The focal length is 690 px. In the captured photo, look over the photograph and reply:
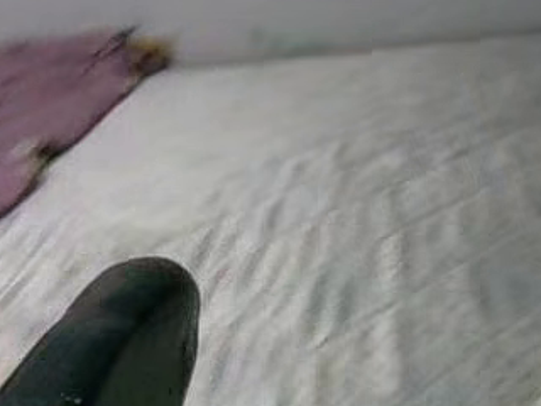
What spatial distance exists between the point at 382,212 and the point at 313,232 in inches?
3.23

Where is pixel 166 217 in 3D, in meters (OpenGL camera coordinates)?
(-0.121, -0.018, -0.842)

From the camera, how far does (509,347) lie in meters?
0.505

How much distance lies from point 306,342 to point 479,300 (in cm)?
15.3

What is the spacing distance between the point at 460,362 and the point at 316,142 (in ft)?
1.751

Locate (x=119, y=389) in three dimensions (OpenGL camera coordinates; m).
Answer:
(-0.016, -0.020, -0.073)

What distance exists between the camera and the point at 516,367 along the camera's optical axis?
1.576 feet

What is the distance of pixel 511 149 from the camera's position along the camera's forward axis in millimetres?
852

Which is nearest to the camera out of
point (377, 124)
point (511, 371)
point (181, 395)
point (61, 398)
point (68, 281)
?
point (61, 398)

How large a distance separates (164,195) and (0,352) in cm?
32.2

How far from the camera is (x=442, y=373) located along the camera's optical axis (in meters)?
0.493

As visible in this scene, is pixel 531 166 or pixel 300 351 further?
pixel 531 166

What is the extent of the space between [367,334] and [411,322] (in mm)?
39

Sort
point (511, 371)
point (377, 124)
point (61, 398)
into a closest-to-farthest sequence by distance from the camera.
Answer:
1. point (61, 398)
2. point (511, 371)
3. point (377, 124)

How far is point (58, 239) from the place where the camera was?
84.1 centimetres

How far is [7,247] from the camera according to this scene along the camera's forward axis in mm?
846

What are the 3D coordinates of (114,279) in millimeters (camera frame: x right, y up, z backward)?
(-20, -10, -93)

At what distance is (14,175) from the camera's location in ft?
3.382

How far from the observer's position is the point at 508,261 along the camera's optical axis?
2.028 feet

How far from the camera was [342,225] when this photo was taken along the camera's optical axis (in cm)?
74.2

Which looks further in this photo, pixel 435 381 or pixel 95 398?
pixel 435 381

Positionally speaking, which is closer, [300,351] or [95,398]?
[95,398]

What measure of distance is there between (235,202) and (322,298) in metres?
0.260
